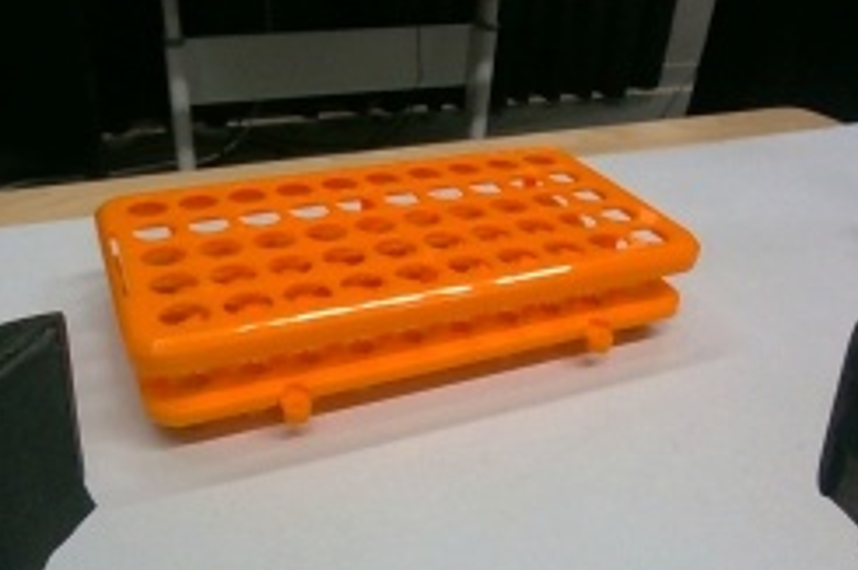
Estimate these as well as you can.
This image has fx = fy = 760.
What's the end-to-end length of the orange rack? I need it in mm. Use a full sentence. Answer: In real life, the orange rack is about 241 millimetres long.
